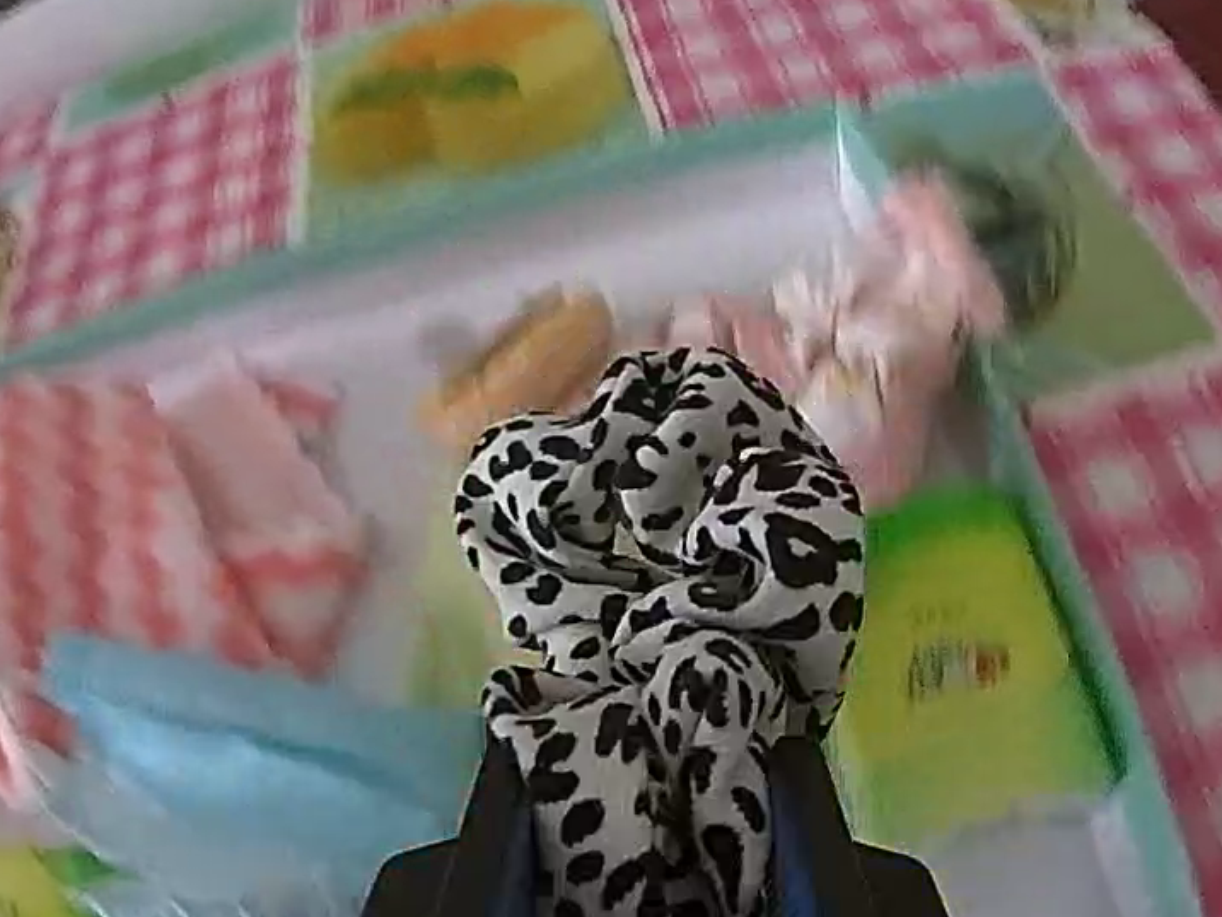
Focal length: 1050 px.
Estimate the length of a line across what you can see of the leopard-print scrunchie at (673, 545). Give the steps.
Actual size ≈ 4.3 cm
Edge pixels: (483, 708), (849, 656)
Size in pixels = √((849 − 483)² + (708 − 656)²) = 370 px
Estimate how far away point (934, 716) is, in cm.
17.2
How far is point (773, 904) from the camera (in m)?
0.100
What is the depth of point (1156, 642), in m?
0.196
